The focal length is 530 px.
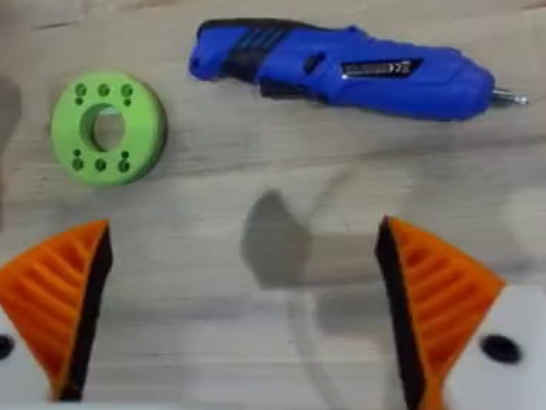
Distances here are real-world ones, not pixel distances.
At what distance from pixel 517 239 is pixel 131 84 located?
296 mm

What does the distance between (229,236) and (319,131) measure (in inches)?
4.09

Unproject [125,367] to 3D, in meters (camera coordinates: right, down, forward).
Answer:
(-0.118, 0.130, 0.417)

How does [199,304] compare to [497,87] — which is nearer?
[497,87]

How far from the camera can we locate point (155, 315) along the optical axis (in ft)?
1.353

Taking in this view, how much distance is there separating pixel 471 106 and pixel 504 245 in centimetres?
10.2

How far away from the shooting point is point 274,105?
0.397 meters

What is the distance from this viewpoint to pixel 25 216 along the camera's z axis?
1.402ft

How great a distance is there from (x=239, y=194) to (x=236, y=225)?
0.023 meters

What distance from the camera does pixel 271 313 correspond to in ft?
1.311

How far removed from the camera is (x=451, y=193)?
1.249 feet

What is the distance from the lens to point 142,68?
1.351 feet

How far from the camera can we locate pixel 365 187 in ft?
1.275

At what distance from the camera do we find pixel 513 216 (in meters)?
0.375

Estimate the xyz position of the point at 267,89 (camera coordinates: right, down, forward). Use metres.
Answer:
(-0.004, -0.081, 0.373)

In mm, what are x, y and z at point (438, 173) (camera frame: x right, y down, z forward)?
(115, -22, 382)

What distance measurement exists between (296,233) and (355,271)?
0.051 meters

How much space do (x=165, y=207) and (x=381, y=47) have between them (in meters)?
0.196

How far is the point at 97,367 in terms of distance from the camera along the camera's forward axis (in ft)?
1.379
